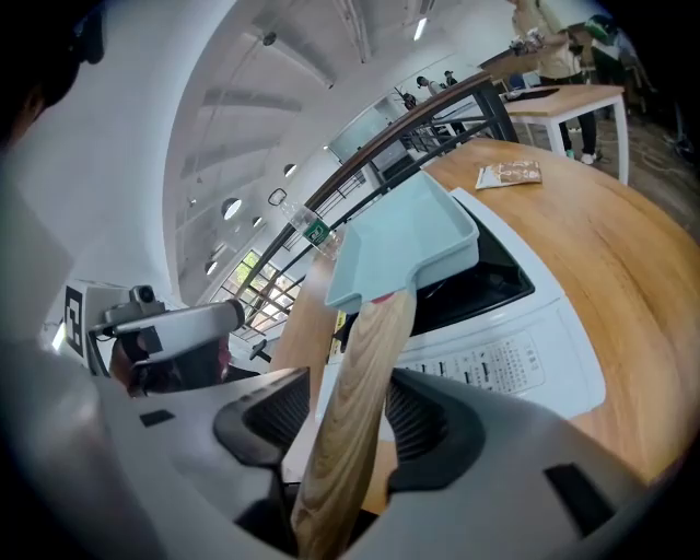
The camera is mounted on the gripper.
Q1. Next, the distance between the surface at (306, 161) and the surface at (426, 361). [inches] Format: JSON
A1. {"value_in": 249}

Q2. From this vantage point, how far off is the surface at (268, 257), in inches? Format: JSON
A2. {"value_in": 52}

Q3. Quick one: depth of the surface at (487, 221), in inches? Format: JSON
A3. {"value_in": 6}

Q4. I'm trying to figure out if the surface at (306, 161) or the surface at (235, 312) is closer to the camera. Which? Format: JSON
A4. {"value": "surface at (235, 312)"}

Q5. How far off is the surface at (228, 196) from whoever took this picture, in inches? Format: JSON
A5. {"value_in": 143}

